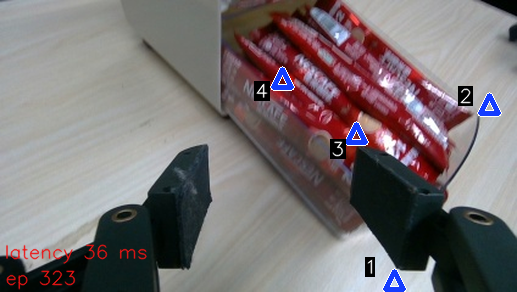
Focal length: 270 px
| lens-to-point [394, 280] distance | 6.7 in |
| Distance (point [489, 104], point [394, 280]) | 9.8 in |
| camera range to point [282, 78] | 6.5 in |
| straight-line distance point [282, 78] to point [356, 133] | 2.2 in |
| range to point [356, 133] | 6.2 in |
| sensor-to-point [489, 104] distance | 11.5 in |
